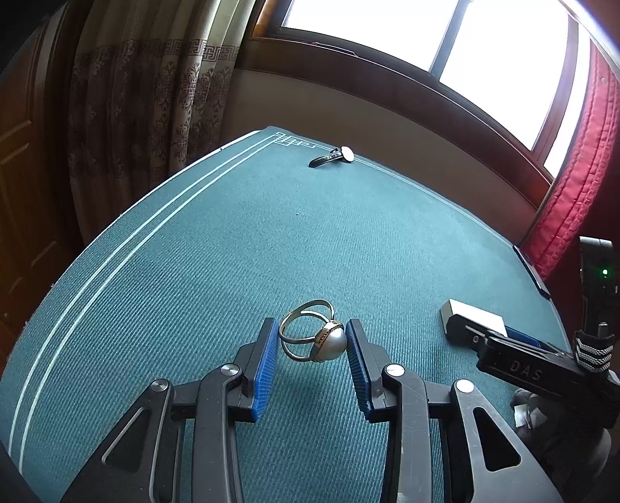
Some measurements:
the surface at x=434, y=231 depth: 0.309 m.
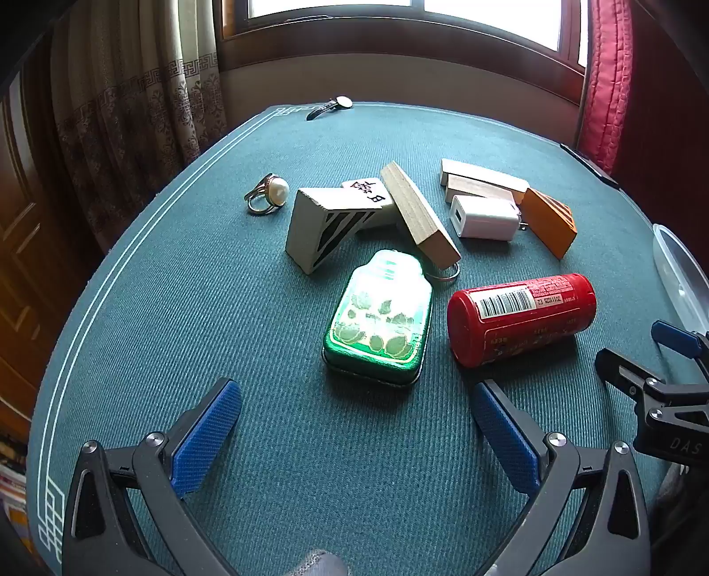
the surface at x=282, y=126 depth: 0.352 m.
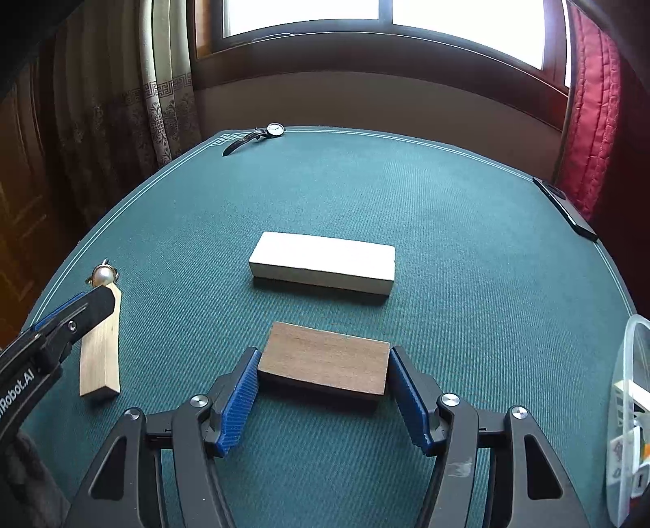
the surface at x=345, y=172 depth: 0.264 m.
